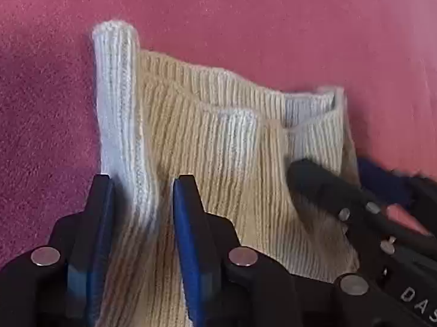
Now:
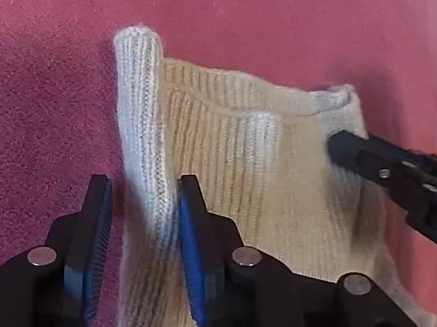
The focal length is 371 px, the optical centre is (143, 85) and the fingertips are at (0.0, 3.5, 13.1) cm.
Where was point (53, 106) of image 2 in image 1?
[36, 94]
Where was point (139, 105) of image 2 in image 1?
[117, 98]
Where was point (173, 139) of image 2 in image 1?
[154, 133]
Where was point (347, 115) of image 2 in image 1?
[332, 120]
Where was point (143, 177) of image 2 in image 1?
[123, 169]
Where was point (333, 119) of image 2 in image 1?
[317, 123]
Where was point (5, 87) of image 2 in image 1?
out of view
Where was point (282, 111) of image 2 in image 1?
[264, 110]
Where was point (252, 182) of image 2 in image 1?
[231, 178]
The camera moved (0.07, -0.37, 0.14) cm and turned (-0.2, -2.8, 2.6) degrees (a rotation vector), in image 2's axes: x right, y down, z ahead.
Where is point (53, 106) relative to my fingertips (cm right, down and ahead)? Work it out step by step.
Match in image 1: (36, 94)
Lens distortion: small
Without the rotation = (36, 94) rotated by (0.2, 2.8, -2.6) degrees = (56, 97)
Disparity in y = 97 - 106 = -9 px, too small to triangulate
Depth by eye ≈ 13.8 cm
Right of the camera = (x - centre x) * depth / focal length = (53 - 143) * 13.8 / 371 = -3.3 cm
Down from the camera = (y - centre y) * depth / focal length = (106 - 85) * 13.8 / 371 = 0.8 cm
Offset = (right, down, depth) - fingertips = (-3.3, 0.8, 13.8) - (0.0, 3.5, 13.1) = (-3.3, -2.7, 0.7) cm
If I closed now, would that point be between the fingertips? no
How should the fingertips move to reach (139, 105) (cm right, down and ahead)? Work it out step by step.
Match in image 1: (117, 98)
Lens distortion: too large to triangulate
Depth by eye ≈ 13.6 cm
Right of the camera = (x - centre x) * depth / focal length = (139 - 143) * 13.6 / 371 = -0.1 cm
Down from the camera = (y - centre y) * depth / focal length = (105 - 85) * 13.6 / 371 = 0.7 cm
Offset = (right, down, depth) - fingertips = (-0.1, 0.7, 13.6) - (0.0, 3.5, 13.1) = (-0.1, -2.8, 0.5) cm
If I closed now, would that point be between the fingertips? no
